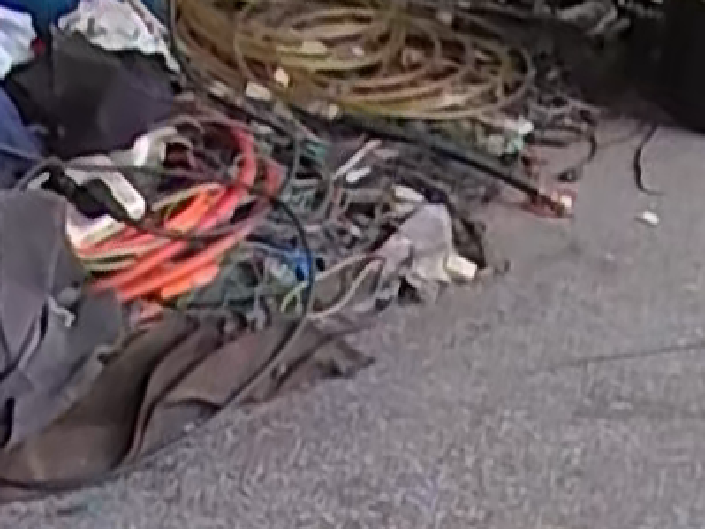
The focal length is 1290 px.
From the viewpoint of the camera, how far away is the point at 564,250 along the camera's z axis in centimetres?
131.9

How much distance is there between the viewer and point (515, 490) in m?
1.003

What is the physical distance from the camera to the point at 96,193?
3.786 ft

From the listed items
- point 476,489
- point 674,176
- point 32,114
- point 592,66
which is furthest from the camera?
point 592,66

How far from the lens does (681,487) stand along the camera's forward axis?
1000mm

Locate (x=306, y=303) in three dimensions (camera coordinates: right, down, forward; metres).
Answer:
(-0.042, 0.036, 1.188)

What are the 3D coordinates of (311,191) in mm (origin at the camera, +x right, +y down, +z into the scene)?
(-40, -72, 1278)

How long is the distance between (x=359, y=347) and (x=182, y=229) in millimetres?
192

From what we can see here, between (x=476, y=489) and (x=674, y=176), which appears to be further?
(x=674, y=176)

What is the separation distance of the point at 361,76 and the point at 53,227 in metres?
0.486

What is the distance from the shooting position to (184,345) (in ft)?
3.599

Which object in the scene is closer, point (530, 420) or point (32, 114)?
point (530, 420)

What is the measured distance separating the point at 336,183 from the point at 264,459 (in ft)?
1.153

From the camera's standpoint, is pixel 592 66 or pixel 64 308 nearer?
pixel 64 308

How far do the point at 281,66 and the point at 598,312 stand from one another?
0.458m

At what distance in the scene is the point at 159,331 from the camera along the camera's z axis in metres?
1.129

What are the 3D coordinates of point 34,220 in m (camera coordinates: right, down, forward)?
(-0.260, -0.036, 1.061)

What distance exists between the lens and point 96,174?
1159 millimetres

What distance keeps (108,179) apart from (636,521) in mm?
543

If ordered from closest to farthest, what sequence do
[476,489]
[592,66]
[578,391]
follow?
1. [476,489]
2. [578,391]
3. [592,66]

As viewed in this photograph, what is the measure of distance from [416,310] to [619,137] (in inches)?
16.62

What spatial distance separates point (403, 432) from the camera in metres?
1.055

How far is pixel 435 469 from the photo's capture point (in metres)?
1.022
